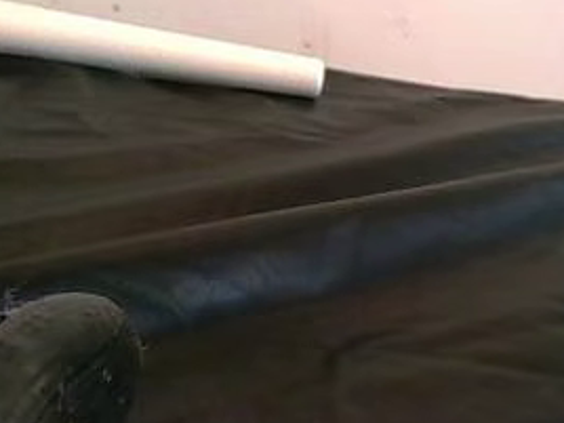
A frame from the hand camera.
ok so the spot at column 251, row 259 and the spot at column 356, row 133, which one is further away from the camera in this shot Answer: The spot at column 356, row 133
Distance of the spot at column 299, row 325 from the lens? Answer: About 11.3 inches
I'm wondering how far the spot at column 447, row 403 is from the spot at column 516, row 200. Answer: About 7.9 inches
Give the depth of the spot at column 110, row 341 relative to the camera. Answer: About 3.5 inches
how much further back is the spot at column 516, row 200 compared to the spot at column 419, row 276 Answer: About 3.9 inches
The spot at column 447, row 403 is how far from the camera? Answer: About 10.0 inches
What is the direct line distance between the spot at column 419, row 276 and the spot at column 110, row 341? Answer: About 10.1 inches
